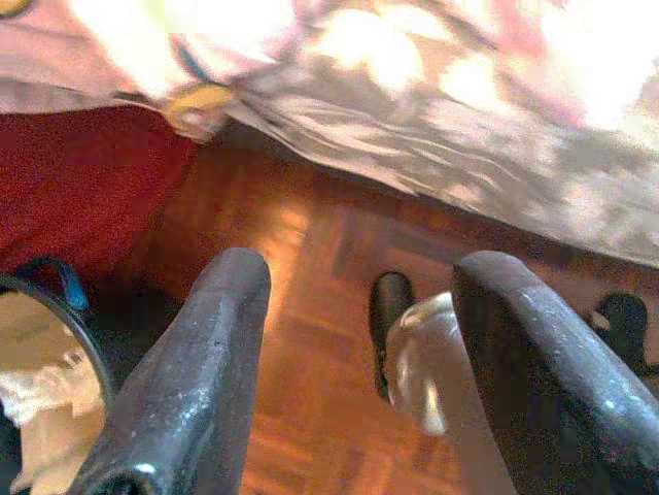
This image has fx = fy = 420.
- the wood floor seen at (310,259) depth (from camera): 681 millimeters
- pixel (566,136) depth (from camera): 225 millimeters
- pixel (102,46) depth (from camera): 250 millimeters
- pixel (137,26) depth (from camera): 237 millimeters
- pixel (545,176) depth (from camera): 291 millimeters
